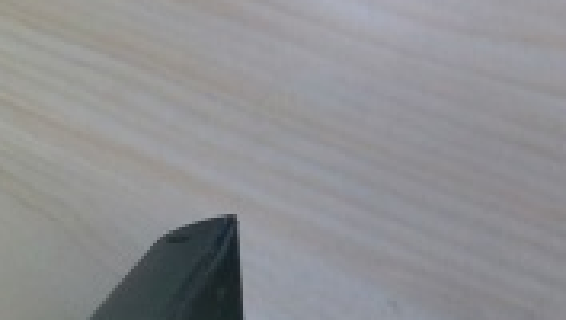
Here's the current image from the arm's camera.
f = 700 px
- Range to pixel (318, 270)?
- 15.5 cm
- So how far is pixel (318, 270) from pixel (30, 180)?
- 8.1 cm
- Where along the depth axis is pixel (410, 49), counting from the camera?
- 19.6 cm
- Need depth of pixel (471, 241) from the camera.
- 15.2 cm
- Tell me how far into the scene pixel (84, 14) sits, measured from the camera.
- 22.8 cm
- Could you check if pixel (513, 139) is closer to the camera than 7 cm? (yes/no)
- no
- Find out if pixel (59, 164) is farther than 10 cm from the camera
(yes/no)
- yes
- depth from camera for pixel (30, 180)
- 18.7 cm
